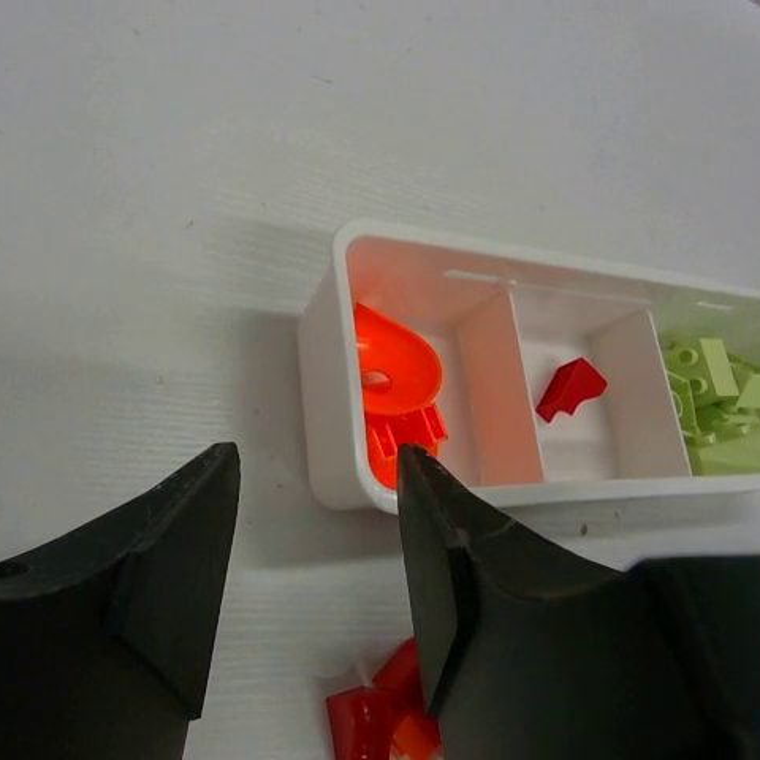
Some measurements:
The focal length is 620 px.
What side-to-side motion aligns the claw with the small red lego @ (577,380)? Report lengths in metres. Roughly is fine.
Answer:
0.11 metres to the right
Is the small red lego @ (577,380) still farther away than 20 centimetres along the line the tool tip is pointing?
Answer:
no
